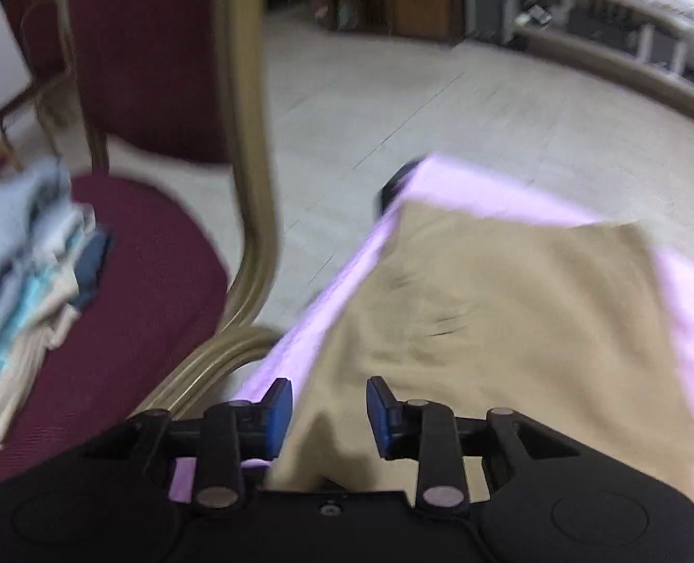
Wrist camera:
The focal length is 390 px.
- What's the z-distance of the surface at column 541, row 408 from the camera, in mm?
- The surface at column 541, row 408 has a depth from the camera of 212 millimetres.
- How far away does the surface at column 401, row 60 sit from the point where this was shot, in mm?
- The camera sees the surface at column 401, row 60 at a depth of 1569 millimetres.
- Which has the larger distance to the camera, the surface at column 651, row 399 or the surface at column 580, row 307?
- Given the surface at column 651, row 399 and the surface at column 580, row 307, the farther one from the lens is the surface at column 580, row 307.
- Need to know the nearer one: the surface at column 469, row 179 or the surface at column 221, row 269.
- Comparing the surface at column 469, row 179 and the surface at column 221, row 269, the smaller distance from the camera belongs to the surface at column 221, row 269.
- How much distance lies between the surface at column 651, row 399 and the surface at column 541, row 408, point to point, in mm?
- distance from the surface at column 651, row 399 to the surface at column 541, row 408 is roughly 96 millimetres
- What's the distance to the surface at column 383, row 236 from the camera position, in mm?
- From the lens, the surface at column 383, row 236 is about 329 millimetres away.
